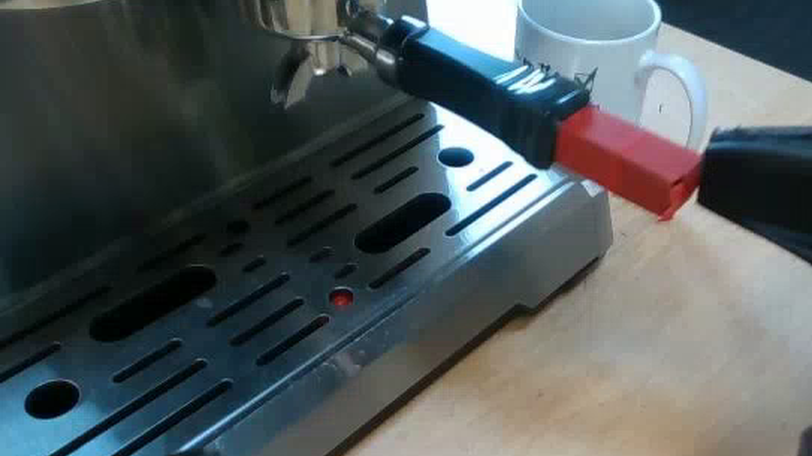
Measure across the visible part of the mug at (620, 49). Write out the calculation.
Actual span ≈ 11.6 cm
Edge pixels: (522, 0), (704, 91)
Apparent span = √((704 - 522)² + (91 - 0)²) = 203 px
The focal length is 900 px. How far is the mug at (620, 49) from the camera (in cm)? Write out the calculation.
Depth = focal length × actual span / apparent span = 900 × 11.6 / 203 = 51.4 cm
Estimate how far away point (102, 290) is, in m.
0.381
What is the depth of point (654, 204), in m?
0.284
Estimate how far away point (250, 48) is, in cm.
40.4
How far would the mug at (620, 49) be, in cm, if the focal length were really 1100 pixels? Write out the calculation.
Depth = focal length × actual span / apparent span = 1100 × 11.6 / 203 = 62.9 cm
